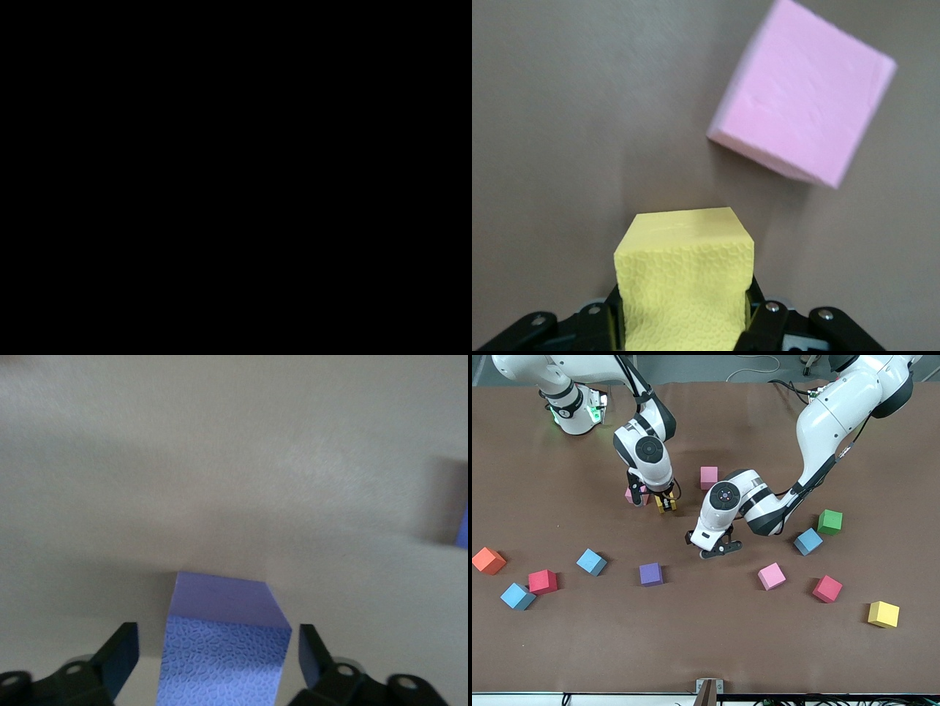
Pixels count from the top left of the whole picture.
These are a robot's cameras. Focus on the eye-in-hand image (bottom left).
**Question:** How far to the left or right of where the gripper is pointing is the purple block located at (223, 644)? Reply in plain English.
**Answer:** 0.4 cm right, more or less.

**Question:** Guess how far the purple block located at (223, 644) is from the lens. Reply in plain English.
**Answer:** It's 13.2 cm away.

